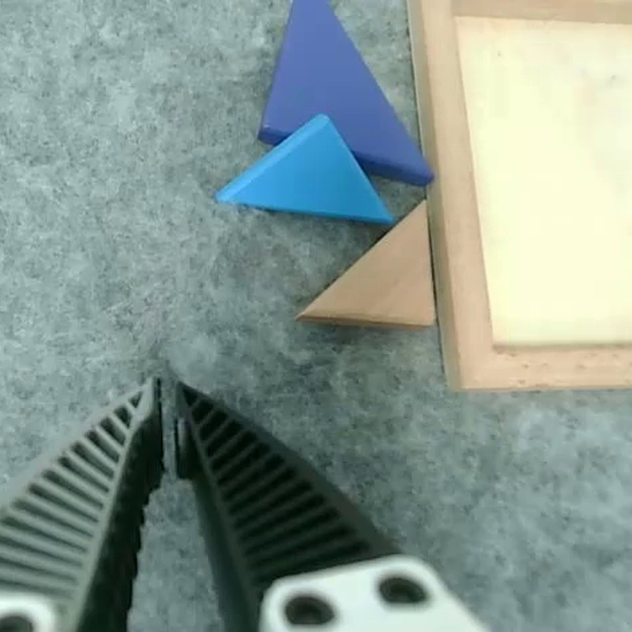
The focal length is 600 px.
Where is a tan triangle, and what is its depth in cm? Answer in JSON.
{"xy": [385, 285], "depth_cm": 15.4}
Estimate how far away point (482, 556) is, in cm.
14.7
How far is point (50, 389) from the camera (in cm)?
14.3
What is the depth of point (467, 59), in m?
0.17
